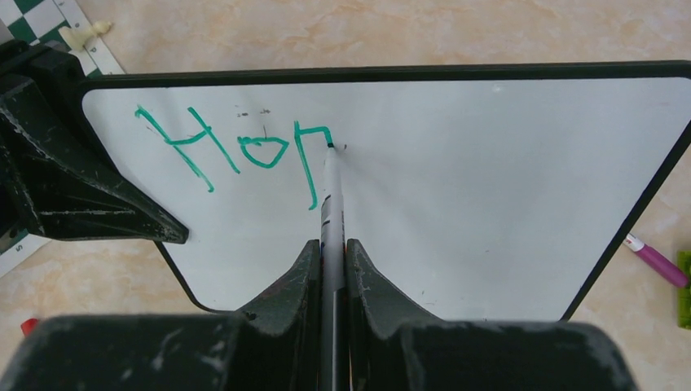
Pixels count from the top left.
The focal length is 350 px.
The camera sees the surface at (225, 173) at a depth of 201mm.
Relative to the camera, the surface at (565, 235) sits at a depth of 215mm.
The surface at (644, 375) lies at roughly 286mm from the camera.
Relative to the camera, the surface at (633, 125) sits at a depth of 164mm.
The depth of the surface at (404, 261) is 243mm.
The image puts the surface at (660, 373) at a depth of 286mm.
